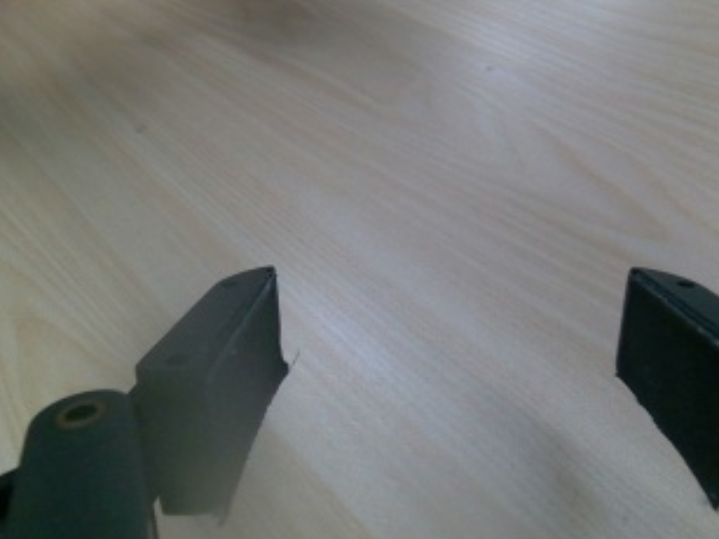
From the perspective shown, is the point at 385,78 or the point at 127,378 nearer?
the point at 127,378

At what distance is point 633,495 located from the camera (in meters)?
0.121

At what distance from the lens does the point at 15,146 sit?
0.245m

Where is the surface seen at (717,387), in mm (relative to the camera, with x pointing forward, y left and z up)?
(68, -51, -17)

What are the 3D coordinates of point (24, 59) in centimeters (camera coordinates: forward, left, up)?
(29.2, 18.1, 11.4)

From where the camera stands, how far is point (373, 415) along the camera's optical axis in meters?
0.144

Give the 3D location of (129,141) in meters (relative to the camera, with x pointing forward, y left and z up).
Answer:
(0.235, 0.101, 0.057)

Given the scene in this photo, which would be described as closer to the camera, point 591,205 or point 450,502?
point 450,502

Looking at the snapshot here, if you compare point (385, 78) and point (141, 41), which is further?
point (141, 41)

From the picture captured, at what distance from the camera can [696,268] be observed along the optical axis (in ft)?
0.503

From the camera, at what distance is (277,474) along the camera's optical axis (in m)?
0.139

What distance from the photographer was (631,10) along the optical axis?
0.238 meters

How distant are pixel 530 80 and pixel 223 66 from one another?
15.0 centimetres

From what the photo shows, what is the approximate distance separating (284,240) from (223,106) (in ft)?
0.296

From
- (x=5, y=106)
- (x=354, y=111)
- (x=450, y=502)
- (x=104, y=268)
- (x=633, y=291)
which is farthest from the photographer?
(x=5, y=106)

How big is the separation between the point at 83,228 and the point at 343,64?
135 millimetres

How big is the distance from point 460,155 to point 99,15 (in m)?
0.246

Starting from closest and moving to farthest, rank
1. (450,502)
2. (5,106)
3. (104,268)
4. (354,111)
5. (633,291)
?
(633,291), (450,502), (104,268), (354,111), (5,106)

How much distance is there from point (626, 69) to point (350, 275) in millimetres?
156

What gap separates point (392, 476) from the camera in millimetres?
134

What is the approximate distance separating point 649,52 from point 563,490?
0.647 ft

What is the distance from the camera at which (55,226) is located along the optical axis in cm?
21.0

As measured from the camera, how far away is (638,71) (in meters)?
0.211
